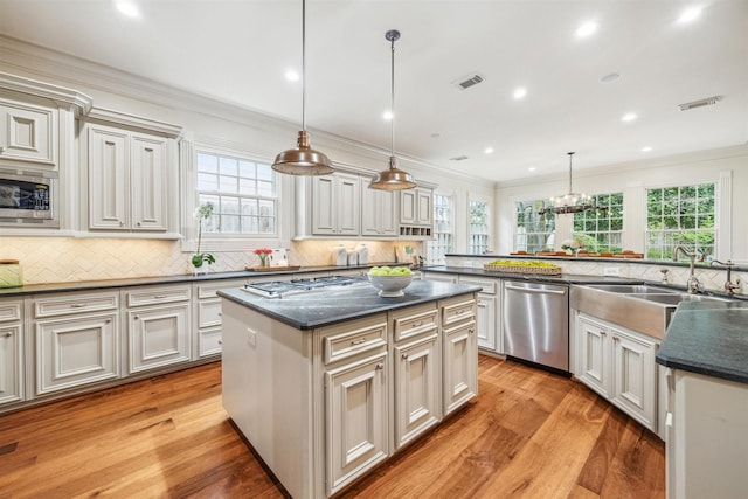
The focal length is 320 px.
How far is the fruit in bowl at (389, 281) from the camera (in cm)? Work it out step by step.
Endpoints: (368, 277), (412, 277)
True size: about 29.2 cm
Size in pixels = 412 - 368 = 44 px
Depth = focal length * true size / size in pixels = 320 * 29.2 / 44 = 212.4 cm
